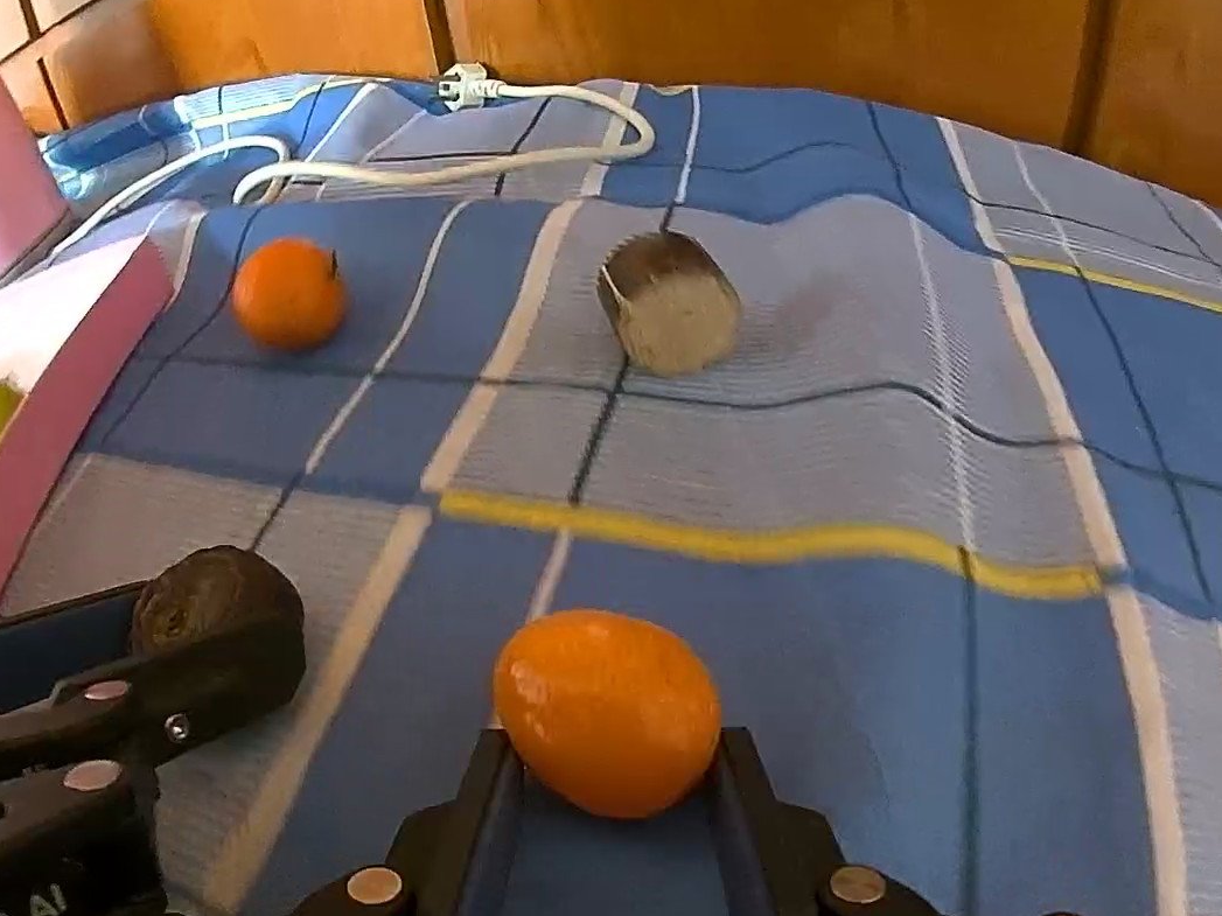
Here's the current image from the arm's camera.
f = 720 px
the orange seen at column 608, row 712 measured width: 0.037m
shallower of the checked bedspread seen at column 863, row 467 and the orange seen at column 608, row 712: the orange
